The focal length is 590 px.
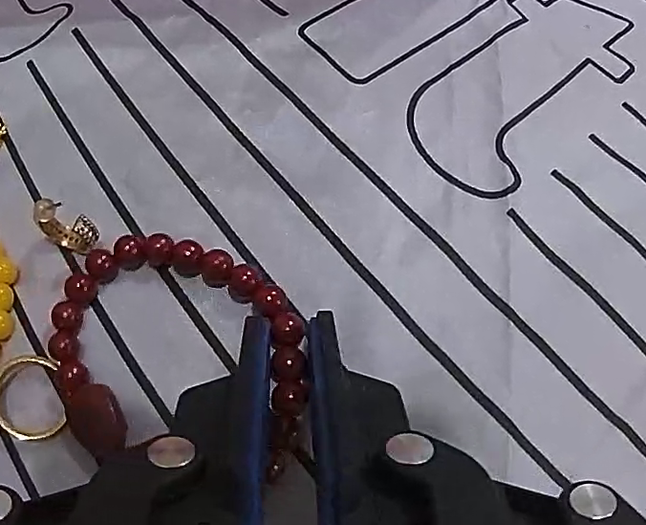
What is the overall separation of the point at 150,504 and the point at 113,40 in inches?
5.96

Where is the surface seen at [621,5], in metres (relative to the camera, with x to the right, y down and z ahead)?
(0.106, -0.086, 0.174)

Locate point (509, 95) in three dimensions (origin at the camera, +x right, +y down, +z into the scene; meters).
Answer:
(0.053, -0.046, 0.157)

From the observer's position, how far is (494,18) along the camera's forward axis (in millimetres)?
171

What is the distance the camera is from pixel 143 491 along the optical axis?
0.234 feet

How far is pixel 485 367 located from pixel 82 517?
0.09 m

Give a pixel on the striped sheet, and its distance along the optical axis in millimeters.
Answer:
(574, 219), 139 millimeters

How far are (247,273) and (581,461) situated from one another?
3.37 inches

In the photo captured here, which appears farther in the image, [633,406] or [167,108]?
[167,108]

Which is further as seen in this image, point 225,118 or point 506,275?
point 225,118

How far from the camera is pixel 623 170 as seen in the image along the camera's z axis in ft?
0.47

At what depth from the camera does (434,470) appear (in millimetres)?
77

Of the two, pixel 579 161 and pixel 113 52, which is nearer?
pixel 579 161

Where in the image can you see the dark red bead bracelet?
[183,262]

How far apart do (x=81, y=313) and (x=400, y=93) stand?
0.10m

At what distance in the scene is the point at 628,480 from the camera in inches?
4.39

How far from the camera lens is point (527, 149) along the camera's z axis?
0.488 ft

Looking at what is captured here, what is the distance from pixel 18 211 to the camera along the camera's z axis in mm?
147

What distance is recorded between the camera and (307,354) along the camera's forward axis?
127 mm
